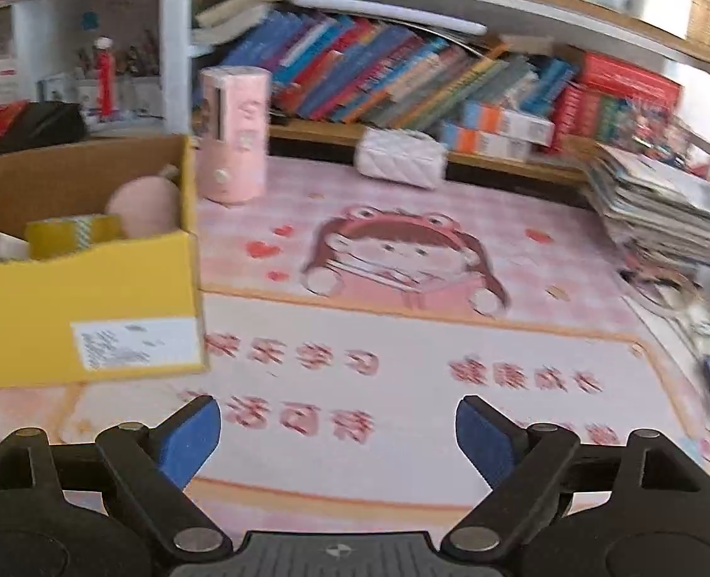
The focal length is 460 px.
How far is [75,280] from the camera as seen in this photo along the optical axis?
0.252 metres

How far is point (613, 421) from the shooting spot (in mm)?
328

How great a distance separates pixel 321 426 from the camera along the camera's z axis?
0.996ft

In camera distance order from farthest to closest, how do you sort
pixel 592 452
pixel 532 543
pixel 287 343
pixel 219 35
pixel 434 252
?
pixel 219 35, pixel 434 252, pixel 287 343, pixel 592 452, pixel 532 543

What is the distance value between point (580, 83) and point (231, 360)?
2.399ft

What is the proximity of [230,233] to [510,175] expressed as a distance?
0.465 meters

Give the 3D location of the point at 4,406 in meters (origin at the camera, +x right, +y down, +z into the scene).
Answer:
(-0.254, 0.086, 0.265)

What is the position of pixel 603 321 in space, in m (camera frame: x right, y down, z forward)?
(0.260, 0.034, 0.442)

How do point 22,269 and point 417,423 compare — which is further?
point 417,423

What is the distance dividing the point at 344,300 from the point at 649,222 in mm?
410

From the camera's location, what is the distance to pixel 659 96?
0.668 m

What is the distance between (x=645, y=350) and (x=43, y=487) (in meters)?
0.491

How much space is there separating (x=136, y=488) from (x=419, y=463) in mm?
249

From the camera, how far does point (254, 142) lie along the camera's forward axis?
0.530 metres

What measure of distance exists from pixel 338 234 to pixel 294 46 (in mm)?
387

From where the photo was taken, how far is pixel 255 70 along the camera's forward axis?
1.680 ft

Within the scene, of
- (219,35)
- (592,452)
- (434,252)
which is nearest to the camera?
(592,452)

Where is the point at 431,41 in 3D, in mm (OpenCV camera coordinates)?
(125, -394, 673)

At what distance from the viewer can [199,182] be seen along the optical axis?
560 mm

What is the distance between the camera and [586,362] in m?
0.386

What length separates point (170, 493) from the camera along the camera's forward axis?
2.56 inches

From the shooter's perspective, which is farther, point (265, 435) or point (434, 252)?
point (434, 252)

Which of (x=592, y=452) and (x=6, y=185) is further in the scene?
(x=6, y=185)
